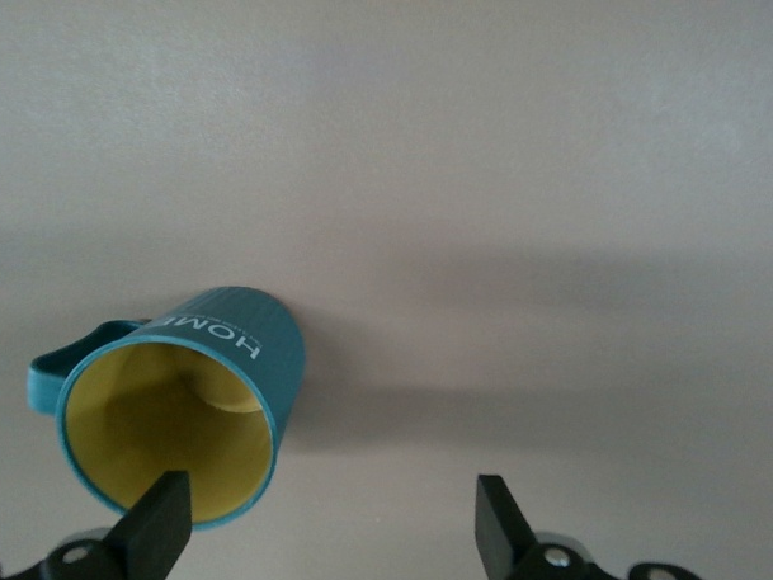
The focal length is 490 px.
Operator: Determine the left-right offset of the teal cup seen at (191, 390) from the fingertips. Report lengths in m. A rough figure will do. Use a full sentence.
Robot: The arm's lateral step to align the jaws with the teal cup seen at (191, 390) is 0.09 m left.
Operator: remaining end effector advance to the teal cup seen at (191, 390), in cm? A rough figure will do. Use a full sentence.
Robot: Counting only the direction the gripper points, the teal cup seen at (191, 390) is ahead of the jaw tips by 12 cm.
